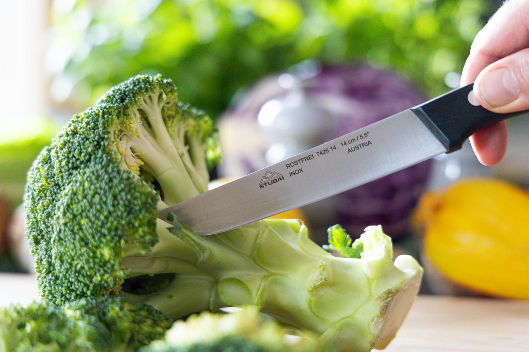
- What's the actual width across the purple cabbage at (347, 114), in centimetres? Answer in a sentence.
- Side to side, the width of the purple cabbage at (347, 114) is about 14.5 centimetres.
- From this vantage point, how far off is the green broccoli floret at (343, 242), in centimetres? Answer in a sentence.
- The z-distance from the camera to the green broccoli floret at (343, 242) is 32.5 centimetres.
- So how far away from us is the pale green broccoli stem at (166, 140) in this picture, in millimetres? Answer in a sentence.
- The depth of the pale green broccoli stem at (166, 140) is 318 millimetres.
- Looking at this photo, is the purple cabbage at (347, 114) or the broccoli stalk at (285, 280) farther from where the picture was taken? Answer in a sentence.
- In terms of distance to the camera, between the purple cabbage at (347, 114) and the broccoli stalk at (285, 280) the larger belongs to the purple cabbage.
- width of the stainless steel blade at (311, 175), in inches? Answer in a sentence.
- The real width of the stainless steel blade at (311, 175) is roughly 0.9 inches.
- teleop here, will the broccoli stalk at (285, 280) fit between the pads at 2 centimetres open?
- no
